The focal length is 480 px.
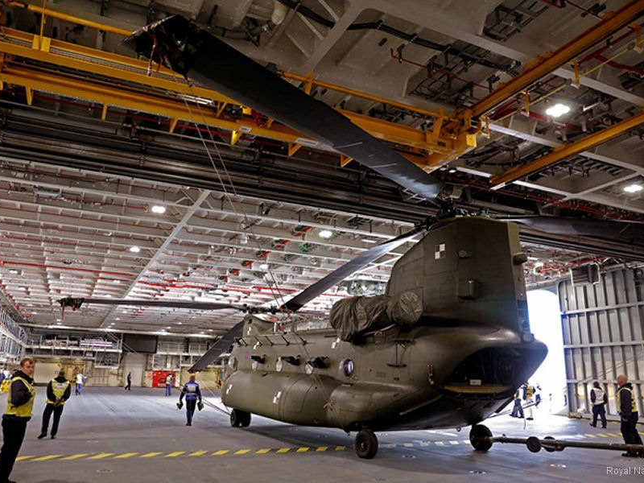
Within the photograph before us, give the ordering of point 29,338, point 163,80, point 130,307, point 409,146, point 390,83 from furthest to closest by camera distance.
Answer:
point 29,338 > point 130,307 > point 409,146 > point 390,83 > point 163,80

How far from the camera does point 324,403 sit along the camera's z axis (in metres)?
8.19

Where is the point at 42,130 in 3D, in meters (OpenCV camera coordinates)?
(-4.55, -1.81, 7.68)

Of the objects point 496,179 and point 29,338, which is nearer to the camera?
point 496,179

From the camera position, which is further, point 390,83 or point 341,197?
point 341,197

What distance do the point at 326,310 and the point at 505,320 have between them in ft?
67.0

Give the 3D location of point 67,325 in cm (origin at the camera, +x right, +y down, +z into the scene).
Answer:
(-2080, 687, 3865)

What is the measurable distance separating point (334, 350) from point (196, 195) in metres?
5.21

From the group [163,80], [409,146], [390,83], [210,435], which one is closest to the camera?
[163,80]

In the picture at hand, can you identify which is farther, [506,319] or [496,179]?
[496,179]

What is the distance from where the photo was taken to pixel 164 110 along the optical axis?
6.98 m

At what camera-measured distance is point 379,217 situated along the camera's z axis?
10418 millimetres

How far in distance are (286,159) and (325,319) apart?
3.44m

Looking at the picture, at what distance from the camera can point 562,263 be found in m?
18.0

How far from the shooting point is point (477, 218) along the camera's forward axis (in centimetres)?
749

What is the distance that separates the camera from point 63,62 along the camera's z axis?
5726 millimetres

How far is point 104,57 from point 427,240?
212 inches

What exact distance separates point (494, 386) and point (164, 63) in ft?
20.0

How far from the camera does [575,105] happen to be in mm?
7922

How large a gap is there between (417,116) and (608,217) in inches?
276

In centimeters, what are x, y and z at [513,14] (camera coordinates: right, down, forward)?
(240, -284, 603)

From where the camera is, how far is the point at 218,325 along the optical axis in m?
35.5

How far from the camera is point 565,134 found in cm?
869
